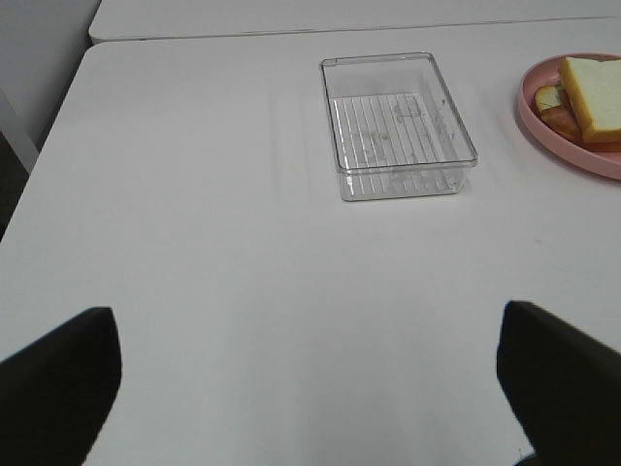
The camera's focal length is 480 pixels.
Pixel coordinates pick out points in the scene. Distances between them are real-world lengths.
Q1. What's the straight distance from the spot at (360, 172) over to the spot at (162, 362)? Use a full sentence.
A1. The segment joining the spot at (360, 172) and the spot at (162, 362) has a length of 235 millimeters.

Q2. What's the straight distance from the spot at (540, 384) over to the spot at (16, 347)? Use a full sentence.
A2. The segment joining the spot at (540, 384) and the spot at (16, 347) has a length of 404 millimeters.

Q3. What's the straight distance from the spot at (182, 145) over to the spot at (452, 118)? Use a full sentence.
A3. The segment joining the spot at (182, 145) and the spot at (452, 118) has a length of 295 millimeters.

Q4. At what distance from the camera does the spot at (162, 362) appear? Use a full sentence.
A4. The z-distance from the camera to the spot at (162, 362) is 372 millimeters.

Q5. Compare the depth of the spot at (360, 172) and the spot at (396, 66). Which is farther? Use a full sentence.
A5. Depth comparison of the spot at (360, 172) and the spot at (396, 66): the farther is the spot at (396, 66).

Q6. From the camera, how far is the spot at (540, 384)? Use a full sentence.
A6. The camera sees the spot at (540, 384) at a depth of 103 millimeters.

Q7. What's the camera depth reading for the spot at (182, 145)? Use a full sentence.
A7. The camera's distance to the spot at (182, 145) comes out to 541 millimeters.

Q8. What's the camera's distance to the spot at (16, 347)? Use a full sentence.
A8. The camera is separated from the spot at (16, 347) by 384 millimeters.

